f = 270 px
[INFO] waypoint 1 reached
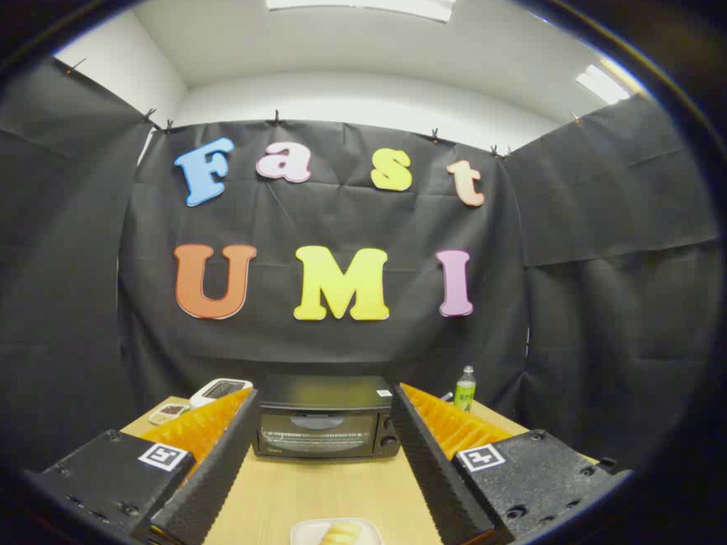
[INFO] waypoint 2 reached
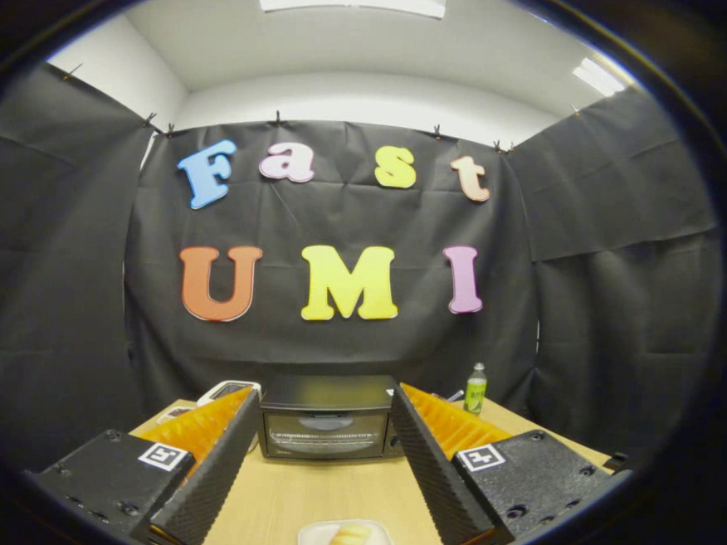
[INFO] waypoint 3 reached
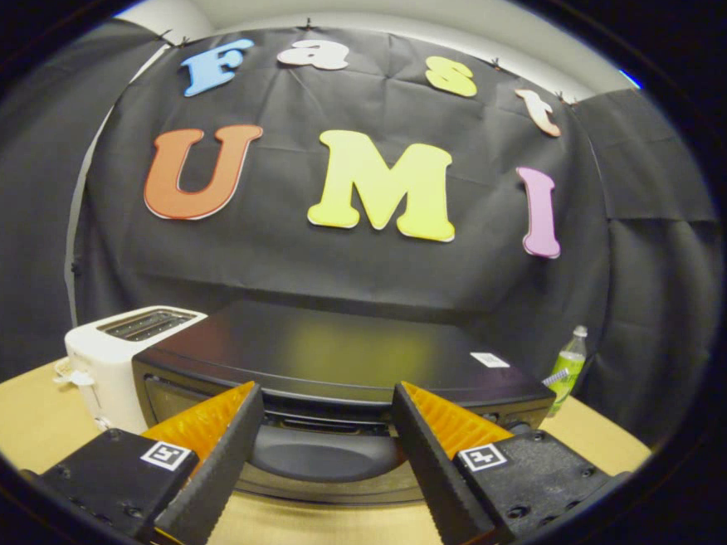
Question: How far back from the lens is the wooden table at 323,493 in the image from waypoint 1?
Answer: 336 mm

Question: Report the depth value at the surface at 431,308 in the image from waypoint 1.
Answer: 993 mm

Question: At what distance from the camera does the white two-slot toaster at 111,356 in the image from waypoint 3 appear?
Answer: 147 mm

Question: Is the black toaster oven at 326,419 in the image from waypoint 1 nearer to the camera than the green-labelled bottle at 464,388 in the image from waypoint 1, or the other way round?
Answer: the black toaster oven

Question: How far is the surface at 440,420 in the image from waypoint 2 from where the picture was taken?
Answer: 100 mm

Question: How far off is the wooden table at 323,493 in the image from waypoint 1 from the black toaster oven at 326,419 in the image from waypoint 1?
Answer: 186 mm

